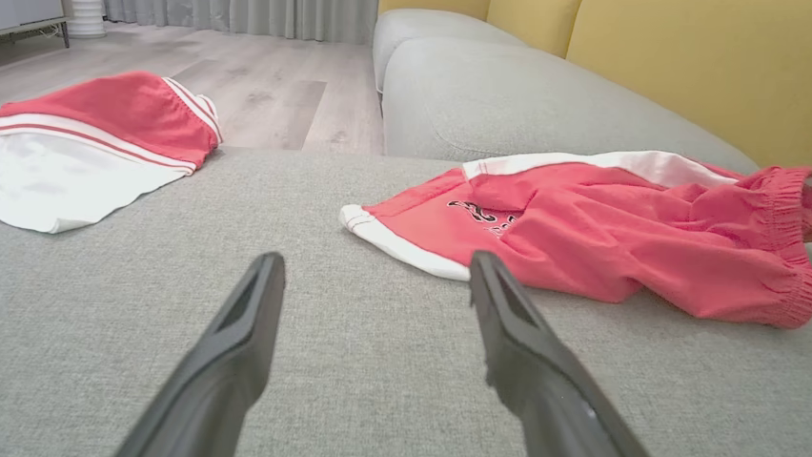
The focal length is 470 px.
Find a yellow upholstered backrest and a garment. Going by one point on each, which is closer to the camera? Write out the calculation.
Yellow upholstered backrest: at (808, 49), depth ≈ 70.3 cm
Garment: at (609, 223), depth ≈ 29.0 cm
Depths: 29.0 < 70.3
Closer to the camera: garment
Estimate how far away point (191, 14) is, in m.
3.529
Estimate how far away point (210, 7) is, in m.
3.502
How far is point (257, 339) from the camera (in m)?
0.081
